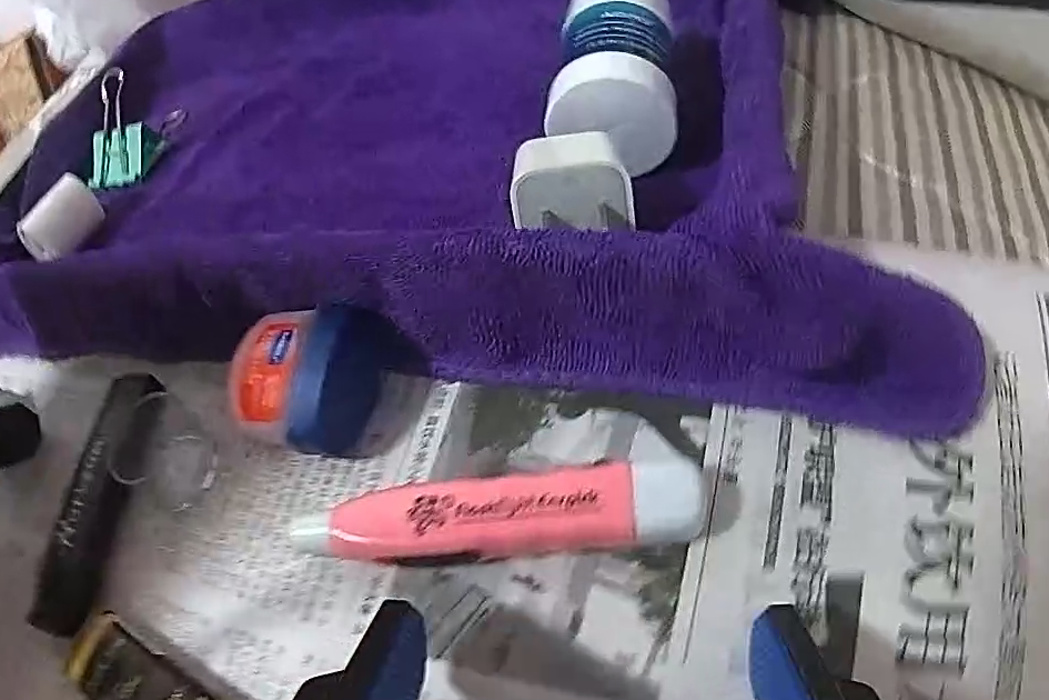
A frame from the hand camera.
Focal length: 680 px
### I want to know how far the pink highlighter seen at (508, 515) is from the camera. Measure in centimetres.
~13.2cm.

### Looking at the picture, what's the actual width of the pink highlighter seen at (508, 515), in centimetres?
~1.7cm.

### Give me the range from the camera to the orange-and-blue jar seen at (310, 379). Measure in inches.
~5.7in.

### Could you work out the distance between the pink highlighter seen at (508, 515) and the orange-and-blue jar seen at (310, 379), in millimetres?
~56mm.

